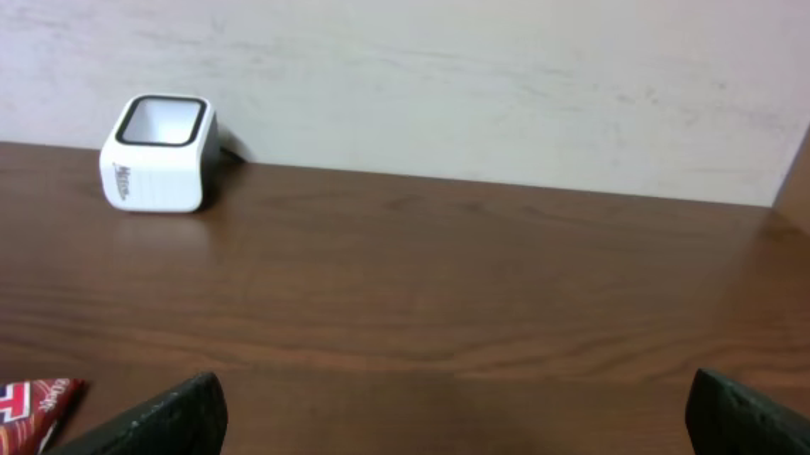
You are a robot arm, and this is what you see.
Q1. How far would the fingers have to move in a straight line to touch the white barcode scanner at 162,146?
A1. 0.444 meters.

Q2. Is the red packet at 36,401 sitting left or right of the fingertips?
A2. Left.

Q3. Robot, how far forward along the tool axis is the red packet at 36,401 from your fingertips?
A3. 0.110 meters.

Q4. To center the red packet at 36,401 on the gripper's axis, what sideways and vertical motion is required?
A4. 0.217 meters to the left, then 0.102 meters down.

